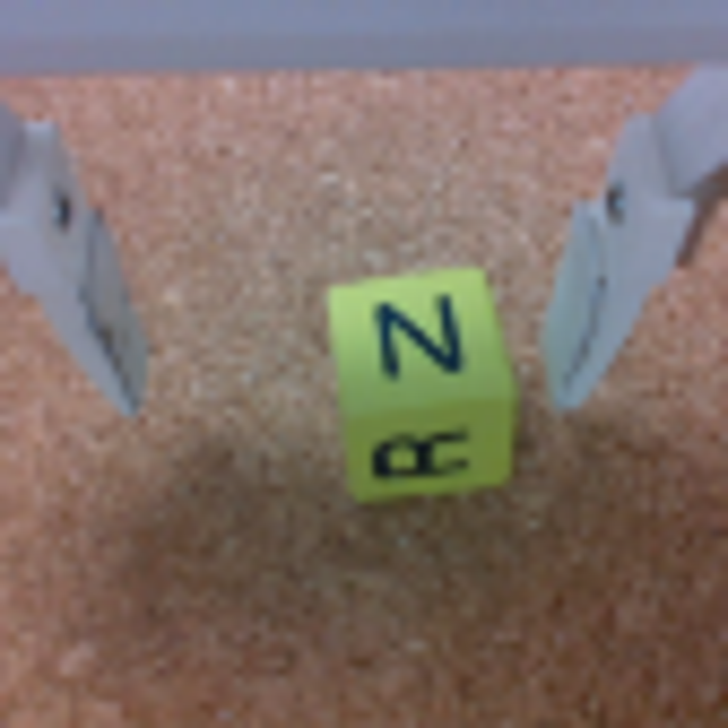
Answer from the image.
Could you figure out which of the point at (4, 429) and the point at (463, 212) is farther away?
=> The point at (463, 212).
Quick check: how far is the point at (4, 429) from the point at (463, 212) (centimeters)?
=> Approximately 13.4 centimetres.
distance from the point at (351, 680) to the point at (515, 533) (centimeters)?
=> Approximately 4.6 centimetres.
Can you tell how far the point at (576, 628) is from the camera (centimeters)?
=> Approximately 18.1 centimetres.
